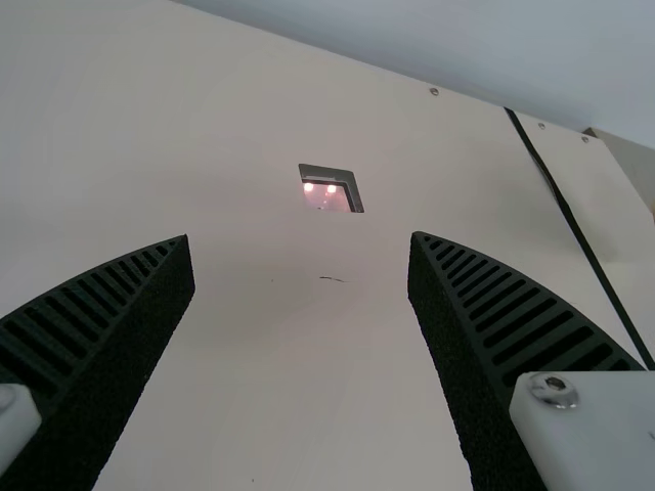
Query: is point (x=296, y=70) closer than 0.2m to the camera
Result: no
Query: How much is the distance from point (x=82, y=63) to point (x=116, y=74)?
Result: approx. 0.025m
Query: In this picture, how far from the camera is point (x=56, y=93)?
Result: approx. 0.295m
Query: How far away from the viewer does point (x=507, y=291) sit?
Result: approx. 0.097m
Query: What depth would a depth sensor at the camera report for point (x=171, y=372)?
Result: approx. 0.238m
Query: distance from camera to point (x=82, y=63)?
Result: approx. 0.319m
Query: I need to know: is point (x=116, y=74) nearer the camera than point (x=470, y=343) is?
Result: no
